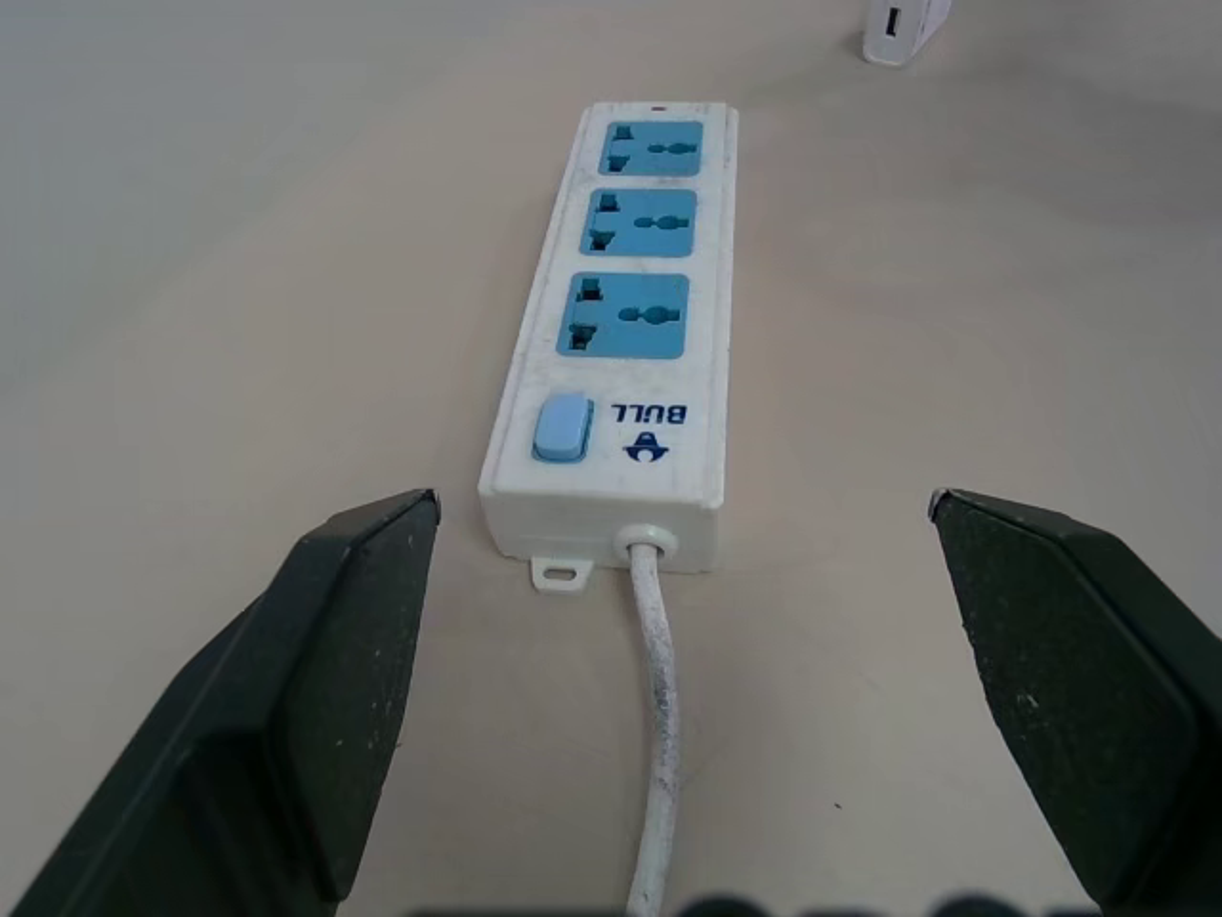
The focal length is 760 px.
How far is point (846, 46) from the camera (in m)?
0.345
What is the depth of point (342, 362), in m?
0.248
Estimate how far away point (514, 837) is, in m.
0.161
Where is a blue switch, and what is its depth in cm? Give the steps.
Location: (562, 430)
Edges: (536, 423), (589, 432)
Size in the image = sqrt((589 - 536)^2 + (432 - 423)^2) = 54 px
Physical size ≈ 1.2 cm
Depth = focal length * physical size / size in the image = 760 * 1.2 / 54 = 16.9 cm
